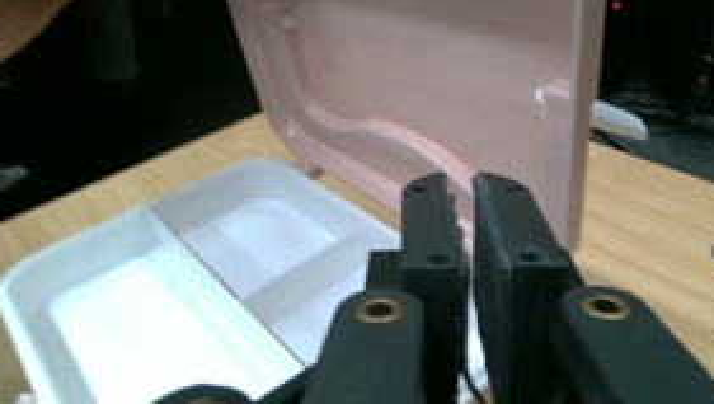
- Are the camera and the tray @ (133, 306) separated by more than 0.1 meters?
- yep
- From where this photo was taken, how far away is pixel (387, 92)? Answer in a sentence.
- I'd estimate 0.264 meters.
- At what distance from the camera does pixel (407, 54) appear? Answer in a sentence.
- I'd say 0.238 meters.
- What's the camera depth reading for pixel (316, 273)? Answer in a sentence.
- I'd say 0.276 meters.
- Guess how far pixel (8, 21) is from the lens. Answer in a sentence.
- I'd estimate 0.281 meters.
